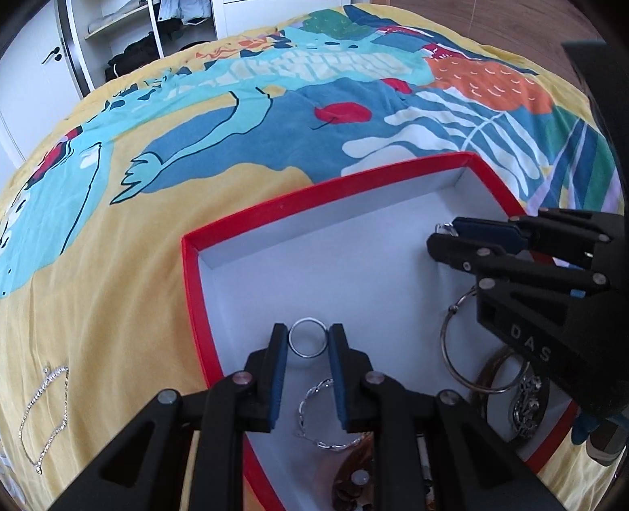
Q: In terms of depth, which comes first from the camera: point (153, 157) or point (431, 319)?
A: Point (431, 319)
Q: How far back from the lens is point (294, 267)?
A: Roughly 138 millimetres
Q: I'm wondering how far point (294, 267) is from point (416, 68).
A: Roughly 473 millimetres
